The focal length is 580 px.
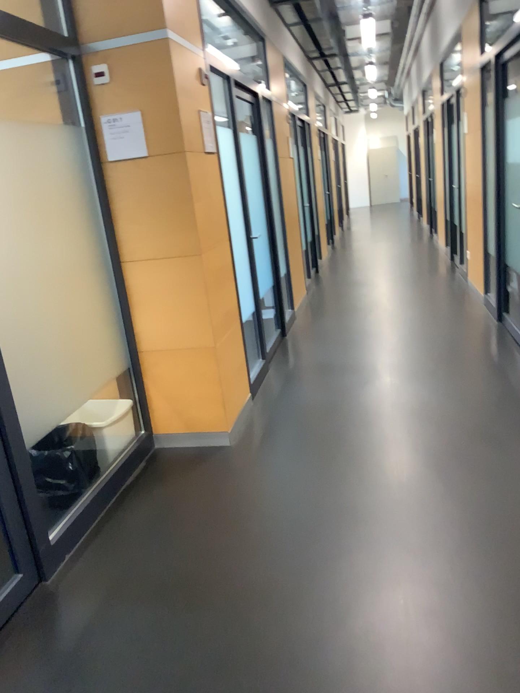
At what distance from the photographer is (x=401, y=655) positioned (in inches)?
67.8

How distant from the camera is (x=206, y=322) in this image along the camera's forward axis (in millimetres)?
3066

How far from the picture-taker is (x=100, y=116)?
9.28ft

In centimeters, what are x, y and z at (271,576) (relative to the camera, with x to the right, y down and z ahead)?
(4, 86, 213)

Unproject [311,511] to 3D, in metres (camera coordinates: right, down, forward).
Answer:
(0.22, 0.73, 2.51)

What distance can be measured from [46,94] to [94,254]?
2.64ft

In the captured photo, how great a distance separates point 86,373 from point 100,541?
0.77m

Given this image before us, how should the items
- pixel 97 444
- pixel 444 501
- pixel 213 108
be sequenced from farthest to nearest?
pixel 213 108
pixel 97 444
pixel 444 501

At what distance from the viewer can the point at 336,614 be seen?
190cm

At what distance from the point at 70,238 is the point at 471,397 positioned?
2.45 metres

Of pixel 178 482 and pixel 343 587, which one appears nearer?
pixel 343 587

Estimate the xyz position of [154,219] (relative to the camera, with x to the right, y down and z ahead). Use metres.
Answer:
(-0.54, -0.63, 2.91)

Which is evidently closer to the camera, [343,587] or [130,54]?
[343,587]

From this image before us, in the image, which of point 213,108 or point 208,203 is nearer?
point 208,203

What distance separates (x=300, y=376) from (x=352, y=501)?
1703 millimetres

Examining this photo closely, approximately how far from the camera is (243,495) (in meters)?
2.70

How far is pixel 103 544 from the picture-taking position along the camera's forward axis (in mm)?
2439

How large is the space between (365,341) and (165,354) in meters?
2.16

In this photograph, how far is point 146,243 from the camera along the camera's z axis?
2957mm

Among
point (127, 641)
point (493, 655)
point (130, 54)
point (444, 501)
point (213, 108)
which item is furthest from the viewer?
point (213, 108)

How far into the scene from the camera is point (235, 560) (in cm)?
224

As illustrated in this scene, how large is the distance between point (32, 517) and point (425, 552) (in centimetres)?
149

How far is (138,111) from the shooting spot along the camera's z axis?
9.13 ft
